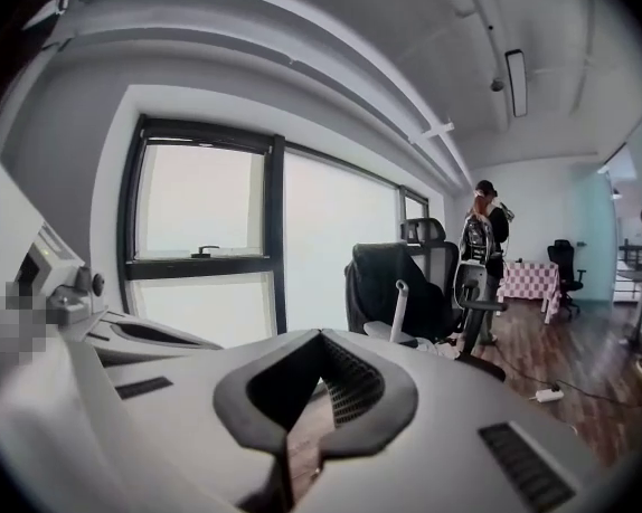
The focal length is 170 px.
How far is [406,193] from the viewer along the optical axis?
2.031 meters

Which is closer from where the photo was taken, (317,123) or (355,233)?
(317,123)

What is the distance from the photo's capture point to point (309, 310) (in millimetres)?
1358

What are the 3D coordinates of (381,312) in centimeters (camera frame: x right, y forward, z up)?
(31.8, 83.5, -29.5)

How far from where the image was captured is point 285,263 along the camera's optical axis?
120.7 centimetres

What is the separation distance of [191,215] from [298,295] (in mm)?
920

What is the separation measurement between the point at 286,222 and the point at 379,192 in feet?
4.088

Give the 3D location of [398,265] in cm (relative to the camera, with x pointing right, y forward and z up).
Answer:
(49.0, 100.6, -5.9)

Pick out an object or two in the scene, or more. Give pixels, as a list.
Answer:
- handle [398,303]

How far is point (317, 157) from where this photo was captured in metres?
1.275

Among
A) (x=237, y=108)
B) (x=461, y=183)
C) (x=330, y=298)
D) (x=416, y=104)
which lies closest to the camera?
(x=237, y=108)

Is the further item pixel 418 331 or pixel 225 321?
pixel 225 321

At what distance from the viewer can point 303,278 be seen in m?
1.320

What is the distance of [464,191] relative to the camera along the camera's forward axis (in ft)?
7.820

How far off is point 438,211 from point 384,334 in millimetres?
2679

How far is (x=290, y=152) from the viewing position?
3.881 feet

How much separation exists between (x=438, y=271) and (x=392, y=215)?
4.114 ft

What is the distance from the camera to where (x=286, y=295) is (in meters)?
1.231
